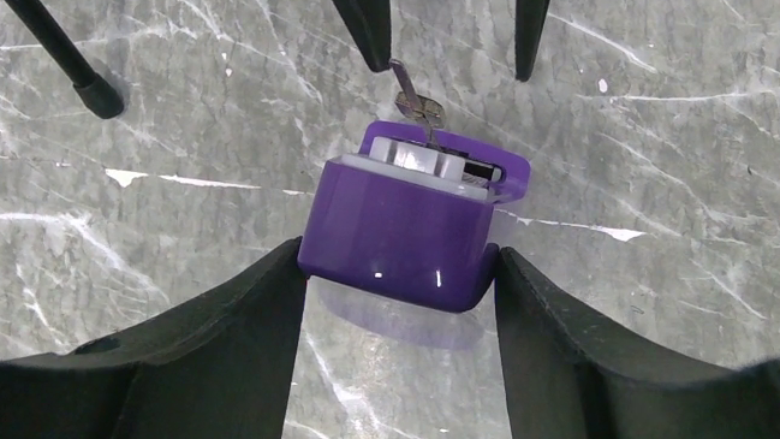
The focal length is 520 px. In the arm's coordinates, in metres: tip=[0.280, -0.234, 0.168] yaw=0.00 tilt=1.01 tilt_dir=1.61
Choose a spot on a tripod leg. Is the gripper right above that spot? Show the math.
Tripod leg: at (79, 70)
Where the gripper would land: (402, 255)
Offset right in the image ≈ -0.196 m
Offset up in the image ≈ 0.102 m
Image right, in the arm's axes = (cos(yaw), sin(yaw)) = (cos(0.00), sin(0.00)) = (1.000, 0.000)
Image up, in the arm's axes = (-sin(yaw), cos(yaw)) = (0.000, 1.000)
Move = offset right × image right + offset up × image up = -0.196 × (1.000, 0.000) + 0.102 × (0.000, 1.000) = (-0.196, 0.102) m
New position = tip + move = (0.280, -0.234) + (-0.196, 0.102) = (0.084, -0.132) m
Length of the move = √((-0.196)² + 0.102²) = 0.221 m
Lined up (within 0.02 m)? 0.221 ≥ 0.02, so no
